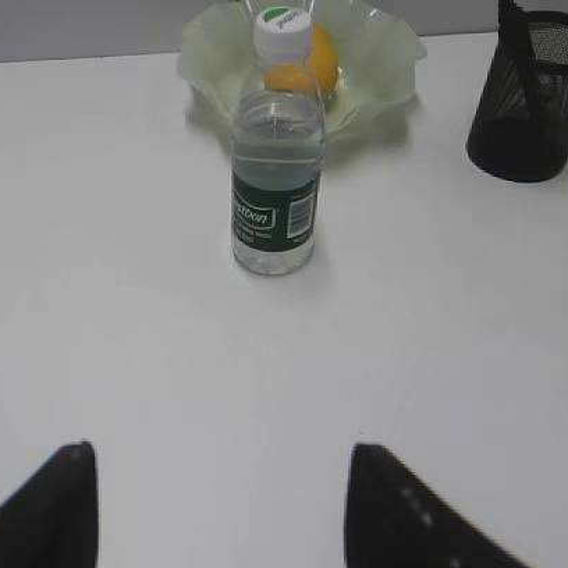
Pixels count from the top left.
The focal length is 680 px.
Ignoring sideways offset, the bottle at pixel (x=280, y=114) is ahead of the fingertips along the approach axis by 31.6 cm.
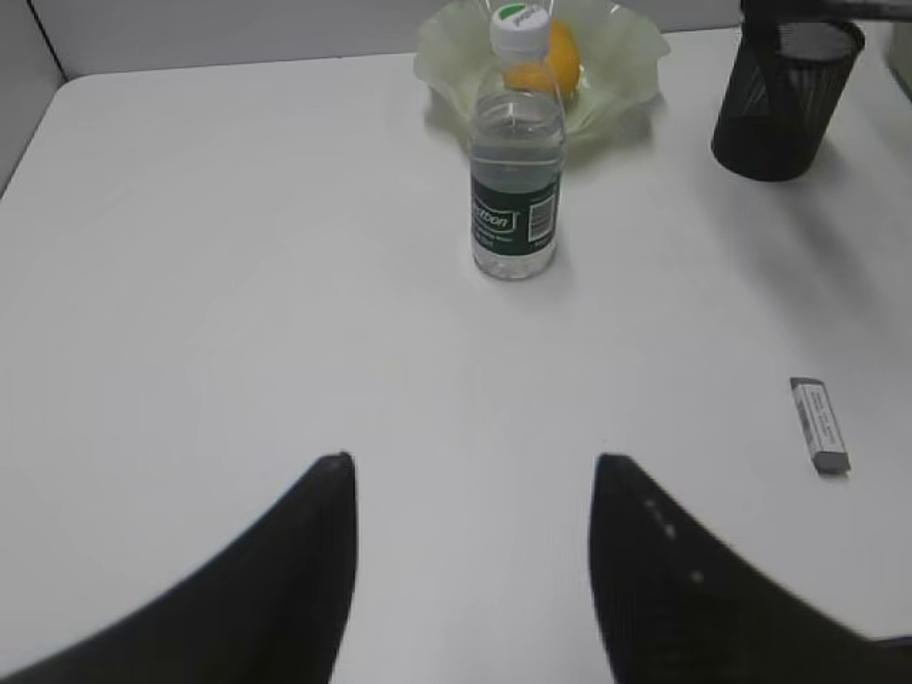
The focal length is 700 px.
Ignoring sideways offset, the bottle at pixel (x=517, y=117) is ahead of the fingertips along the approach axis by 31.4 cm.
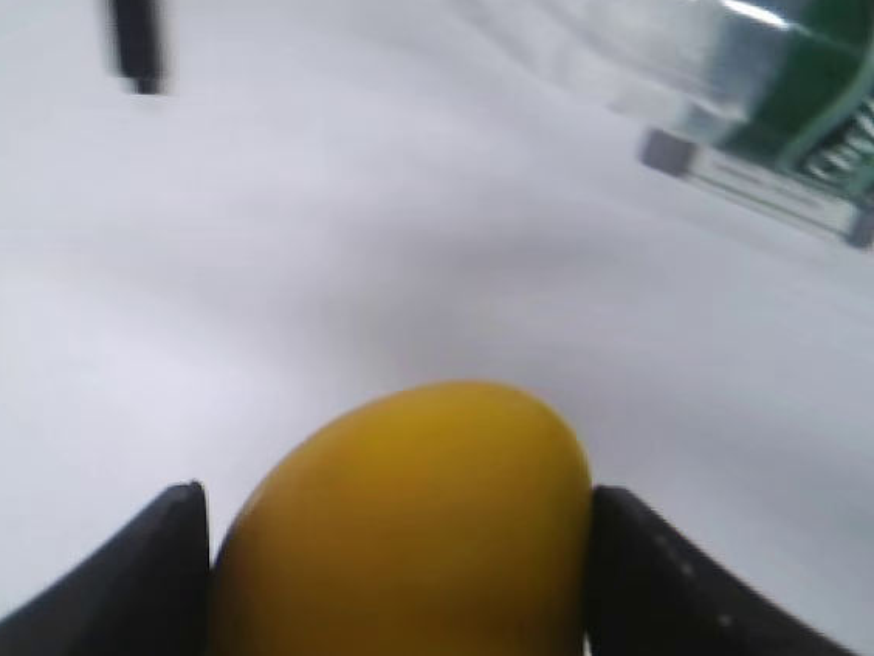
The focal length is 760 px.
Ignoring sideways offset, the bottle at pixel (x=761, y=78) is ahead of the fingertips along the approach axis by 6.9 cm.
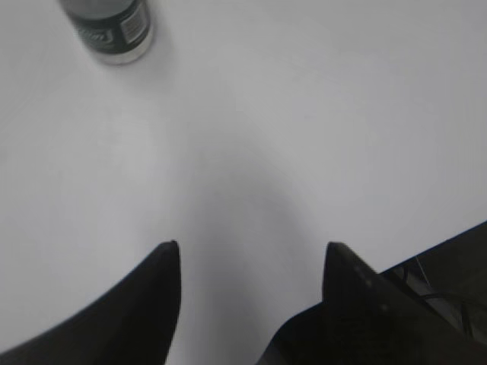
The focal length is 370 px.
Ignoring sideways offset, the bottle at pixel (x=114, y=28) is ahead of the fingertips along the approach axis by 16.9 cm.
